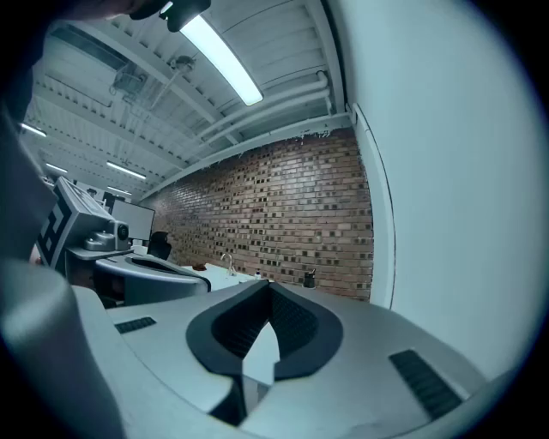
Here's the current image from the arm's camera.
Q1. which is deeper the surface at 314,188 or the surface at 210,171
Tell me briefly.
A1. The surface at 210,171 is deeper.

Q2. which is deeper the surface at 295,118 or the surface at 340,183
Tell me briefly.
A2. The surface at 295,118 is deeper.

Q3. which is deeper the surface at 286,149 or the surface at 301,279
Tell me briefly.
A3. The surface at 286,149 is deeper.

Q4. What's the camera depth reading for the surface at 238,188? I need it in m. Tell me briefly.
A4. Around 1.65 meters.

